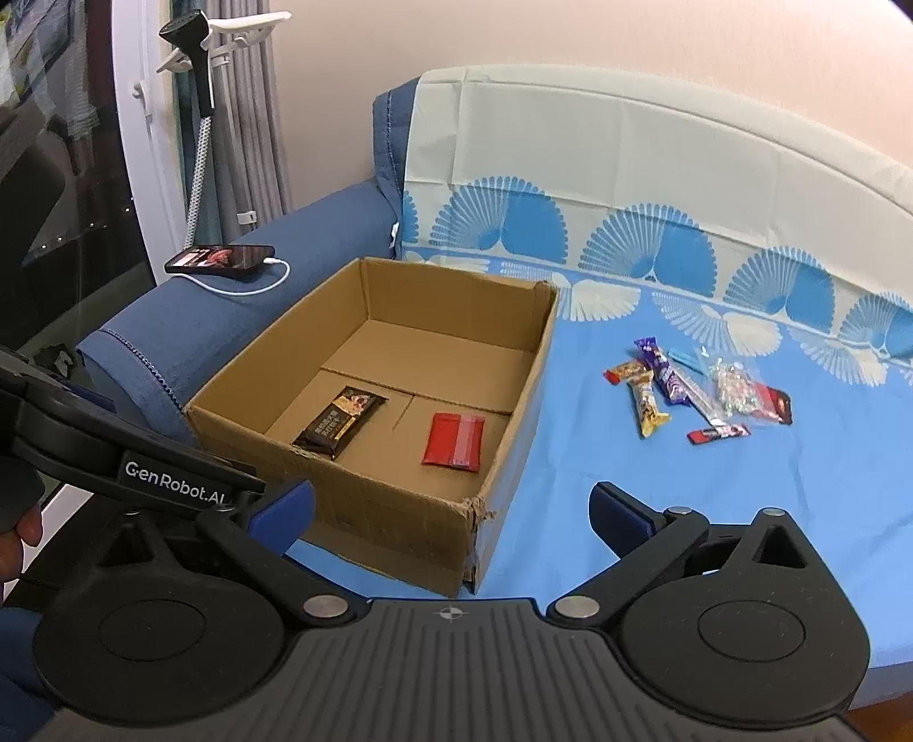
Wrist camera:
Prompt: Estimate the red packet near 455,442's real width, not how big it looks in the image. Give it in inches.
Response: 2.2

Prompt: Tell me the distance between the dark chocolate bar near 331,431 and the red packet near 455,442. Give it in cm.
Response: 12.9

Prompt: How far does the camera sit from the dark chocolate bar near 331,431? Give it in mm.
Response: 429

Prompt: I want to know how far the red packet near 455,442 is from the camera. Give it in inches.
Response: 17.2

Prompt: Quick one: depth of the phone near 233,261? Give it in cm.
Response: 49.3

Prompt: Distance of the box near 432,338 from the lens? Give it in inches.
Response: 23.6

